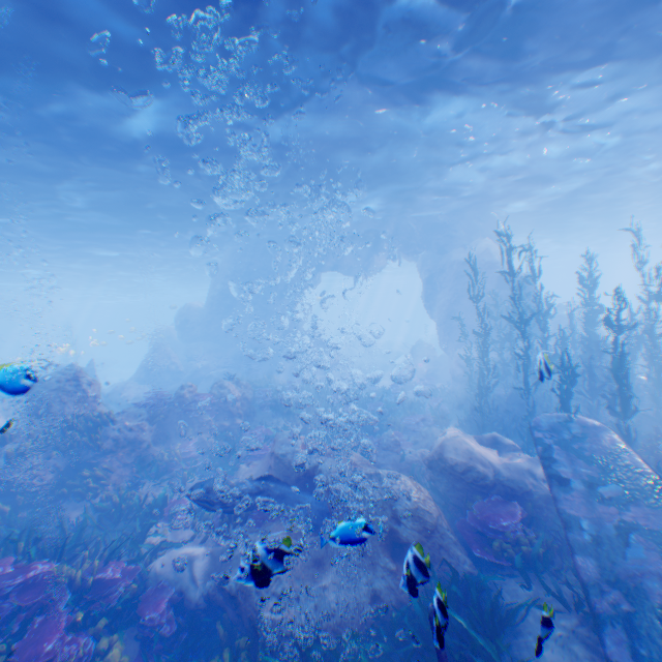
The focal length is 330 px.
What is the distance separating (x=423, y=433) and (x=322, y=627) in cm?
977

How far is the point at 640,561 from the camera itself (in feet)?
18.5

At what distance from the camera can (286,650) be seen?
5840 millimetres

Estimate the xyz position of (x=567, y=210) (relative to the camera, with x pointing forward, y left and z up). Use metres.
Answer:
(25.81, -18.43, 9.40)

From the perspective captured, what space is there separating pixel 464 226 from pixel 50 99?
23.4 meters

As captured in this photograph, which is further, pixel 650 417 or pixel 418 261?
pixel 418 261

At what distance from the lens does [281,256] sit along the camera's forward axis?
2688cm

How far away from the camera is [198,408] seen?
45.2 feet

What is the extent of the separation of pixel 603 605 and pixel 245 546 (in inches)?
272

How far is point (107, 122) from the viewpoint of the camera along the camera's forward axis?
11.0m

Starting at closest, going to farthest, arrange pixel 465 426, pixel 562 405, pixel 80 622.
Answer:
pixel 80 622, pixel 562 405, pixel 465 426

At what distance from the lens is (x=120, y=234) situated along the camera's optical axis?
22.7 metres

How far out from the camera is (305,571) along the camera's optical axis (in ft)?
23.3

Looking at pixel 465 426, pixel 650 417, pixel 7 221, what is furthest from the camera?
pixel 7 221

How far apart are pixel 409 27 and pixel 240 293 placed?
2298 cm

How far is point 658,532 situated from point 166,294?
6244 centimetres

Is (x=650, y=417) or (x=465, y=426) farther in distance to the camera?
(x=465, y=426)

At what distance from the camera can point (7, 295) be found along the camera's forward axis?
4269 cm

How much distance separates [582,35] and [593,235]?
3520cm

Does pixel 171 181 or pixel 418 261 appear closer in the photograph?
pixel 171 181

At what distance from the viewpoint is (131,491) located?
10484 mm

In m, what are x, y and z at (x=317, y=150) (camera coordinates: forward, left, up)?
(13.82, 0.58, 7.54)

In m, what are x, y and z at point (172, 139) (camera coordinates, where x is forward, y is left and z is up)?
(12.19, 5.85, 7.06)
